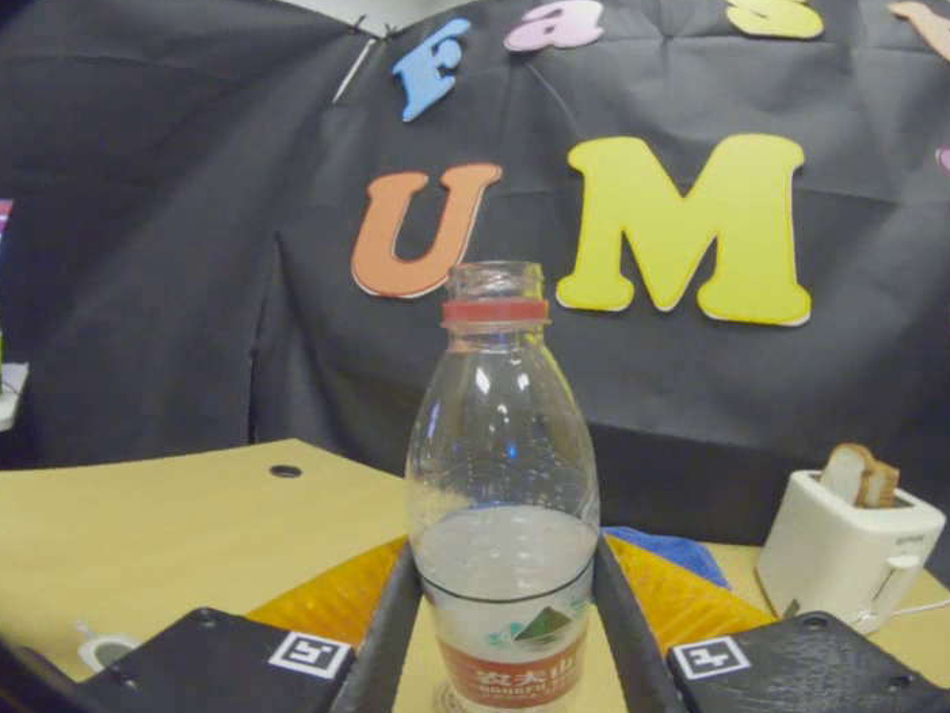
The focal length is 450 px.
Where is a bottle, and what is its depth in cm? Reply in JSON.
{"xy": [502, 456], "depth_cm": 11.3}
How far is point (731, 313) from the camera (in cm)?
52.7
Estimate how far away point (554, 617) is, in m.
0.115
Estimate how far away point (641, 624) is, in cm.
8.8
